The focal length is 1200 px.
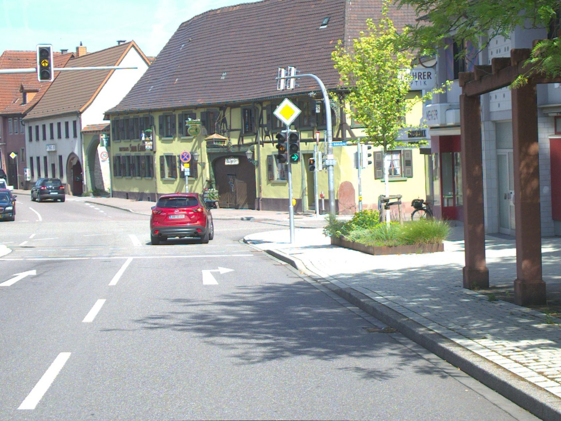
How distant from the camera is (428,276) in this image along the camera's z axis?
793 inches

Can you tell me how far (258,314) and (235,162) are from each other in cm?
5577

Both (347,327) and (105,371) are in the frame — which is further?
(347,327)

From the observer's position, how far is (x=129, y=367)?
34.8ft

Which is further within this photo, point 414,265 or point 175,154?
point 175,154

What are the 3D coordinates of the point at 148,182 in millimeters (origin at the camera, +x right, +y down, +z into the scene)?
(-8740, -1830, 79569)

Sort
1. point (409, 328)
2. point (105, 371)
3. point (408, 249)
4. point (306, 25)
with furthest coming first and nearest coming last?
point (306, 25) → point (408, 249) → point (409, 328) → point (105, 371)

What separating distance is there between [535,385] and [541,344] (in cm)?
193

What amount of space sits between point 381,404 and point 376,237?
693 inches

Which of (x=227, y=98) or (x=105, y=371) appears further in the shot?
(x=227, y=98)

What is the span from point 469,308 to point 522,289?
7.14ft

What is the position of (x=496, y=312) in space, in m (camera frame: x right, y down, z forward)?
(2.47, 1.16, 13.78)

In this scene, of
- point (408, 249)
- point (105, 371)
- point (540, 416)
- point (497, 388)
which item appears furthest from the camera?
point (408, 249)

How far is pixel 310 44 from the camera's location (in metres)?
66.6

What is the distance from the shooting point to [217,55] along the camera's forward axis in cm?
7395

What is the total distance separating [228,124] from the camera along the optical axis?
70921 millimetres

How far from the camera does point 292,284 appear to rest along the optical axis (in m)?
20.3

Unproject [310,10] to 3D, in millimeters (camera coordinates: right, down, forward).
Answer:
(1708, -11373, 68785)

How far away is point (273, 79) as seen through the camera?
67805 millimetres

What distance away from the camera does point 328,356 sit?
11.5m

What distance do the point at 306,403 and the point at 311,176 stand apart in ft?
182

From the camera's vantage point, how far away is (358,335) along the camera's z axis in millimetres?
13133

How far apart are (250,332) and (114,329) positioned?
1606mm
